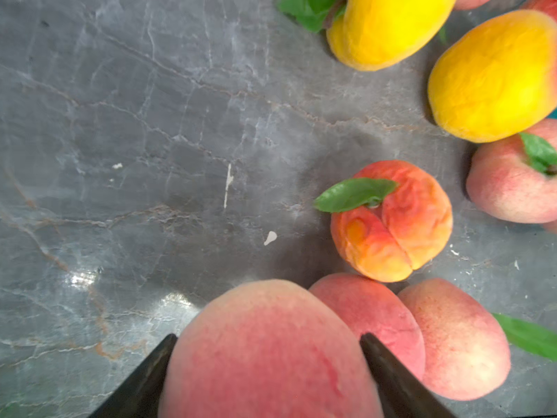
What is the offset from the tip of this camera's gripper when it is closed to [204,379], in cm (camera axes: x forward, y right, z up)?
(-3.3, -1.6, 0.8)

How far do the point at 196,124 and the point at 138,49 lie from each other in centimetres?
4.3

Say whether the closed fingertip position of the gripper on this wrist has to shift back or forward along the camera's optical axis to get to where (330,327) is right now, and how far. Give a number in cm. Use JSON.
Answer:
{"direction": "back", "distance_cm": 1.8}

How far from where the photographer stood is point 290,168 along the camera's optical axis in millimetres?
162

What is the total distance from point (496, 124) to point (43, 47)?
0.882ft

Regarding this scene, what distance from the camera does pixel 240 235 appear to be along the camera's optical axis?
0.15 m

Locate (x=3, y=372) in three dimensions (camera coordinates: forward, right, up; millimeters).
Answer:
(110, -138, -77)

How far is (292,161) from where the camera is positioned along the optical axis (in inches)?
6.38

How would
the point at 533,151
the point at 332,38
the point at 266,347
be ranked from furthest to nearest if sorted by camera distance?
the point at 533,151, the point at 332,38, the point at 266,347

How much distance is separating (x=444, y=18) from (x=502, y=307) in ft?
1.07

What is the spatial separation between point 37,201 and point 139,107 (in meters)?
0.07

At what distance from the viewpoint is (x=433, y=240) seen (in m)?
0.13

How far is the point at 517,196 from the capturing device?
0.19 meters

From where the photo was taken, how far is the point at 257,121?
14.9 cm

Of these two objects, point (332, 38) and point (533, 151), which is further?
point (533, 151)

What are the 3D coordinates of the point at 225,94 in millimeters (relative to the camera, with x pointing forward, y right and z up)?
(139, -32, 64)

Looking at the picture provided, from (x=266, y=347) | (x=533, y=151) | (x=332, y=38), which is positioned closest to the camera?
(x=266, y=347)

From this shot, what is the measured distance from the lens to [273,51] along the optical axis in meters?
0.15

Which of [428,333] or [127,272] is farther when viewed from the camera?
[428,333]

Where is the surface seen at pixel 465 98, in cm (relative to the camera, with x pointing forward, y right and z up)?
(16.9, 12.9, 7.2)

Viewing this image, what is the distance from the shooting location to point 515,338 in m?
0.17

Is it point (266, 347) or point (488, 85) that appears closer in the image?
point (266, 347)

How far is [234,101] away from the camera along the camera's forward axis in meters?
0.14

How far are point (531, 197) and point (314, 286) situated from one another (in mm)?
180

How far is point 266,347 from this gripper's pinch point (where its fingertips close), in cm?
3.1

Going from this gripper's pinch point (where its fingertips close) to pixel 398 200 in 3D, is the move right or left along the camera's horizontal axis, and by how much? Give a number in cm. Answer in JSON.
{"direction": "right", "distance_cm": 6.9}

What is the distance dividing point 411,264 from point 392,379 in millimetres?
76
